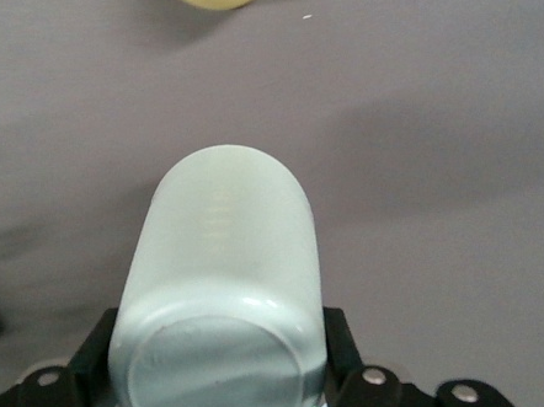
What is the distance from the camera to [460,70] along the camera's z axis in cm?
30.1

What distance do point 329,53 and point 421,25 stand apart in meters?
0.058

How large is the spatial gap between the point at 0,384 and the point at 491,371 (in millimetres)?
397

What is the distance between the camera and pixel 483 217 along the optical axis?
1.126ft

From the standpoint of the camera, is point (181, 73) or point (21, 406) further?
point (181, 73)

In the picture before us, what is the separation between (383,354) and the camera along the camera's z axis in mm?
387

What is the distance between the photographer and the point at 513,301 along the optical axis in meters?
0.373

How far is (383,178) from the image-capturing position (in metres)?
0.328

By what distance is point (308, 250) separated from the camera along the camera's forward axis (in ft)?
0.500

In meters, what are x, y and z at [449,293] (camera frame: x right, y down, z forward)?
(0.132, 0.066, 0.367)

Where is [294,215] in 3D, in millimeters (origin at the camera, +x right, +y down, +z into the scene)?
(8, 4, 163)

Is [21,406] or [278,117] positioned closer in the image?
[21,406]

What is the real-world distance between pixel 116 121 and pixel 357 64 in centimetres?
15.9

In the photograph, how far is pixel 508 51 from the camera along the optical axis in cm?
29.8

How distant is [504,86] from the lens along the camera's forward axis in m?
0.307

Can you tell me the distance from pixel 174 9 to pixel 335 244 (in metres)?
0.192

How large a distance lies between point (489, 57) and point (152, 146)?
0.223m

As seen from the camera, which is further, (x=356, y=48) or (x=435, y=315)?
(x=435, y=315)

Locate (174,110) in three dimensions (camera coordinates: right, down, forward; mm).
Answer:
(-63, -61, 303)

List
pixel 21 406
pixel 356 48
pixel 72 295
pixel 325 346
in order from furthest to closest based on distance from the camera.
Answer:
pixel 72 295
pixel 356 48
pixel 325 346
pixel 21 406

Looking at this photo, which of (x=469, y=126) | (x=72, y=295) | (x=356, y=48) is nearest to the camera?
(x=356, y=48)

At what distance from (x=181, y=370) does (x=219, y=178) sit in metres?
0.070

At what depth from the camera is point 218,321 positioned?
0.115 meters
